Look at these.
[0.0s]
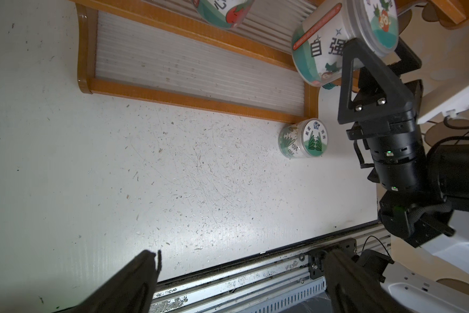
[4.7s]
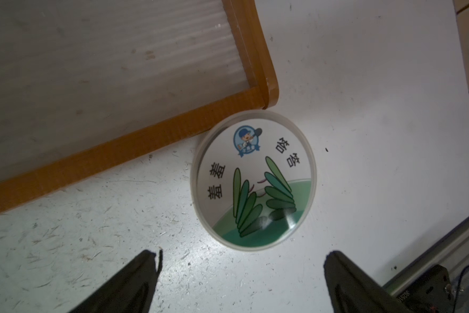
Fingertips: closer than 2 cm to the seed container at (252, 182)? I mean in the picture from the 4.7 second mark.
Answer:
no
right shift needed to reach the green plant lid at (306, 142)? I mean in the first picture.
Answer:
yes
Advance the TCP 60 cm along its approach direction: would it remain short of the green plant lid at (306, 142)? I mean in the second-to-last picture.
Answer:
no
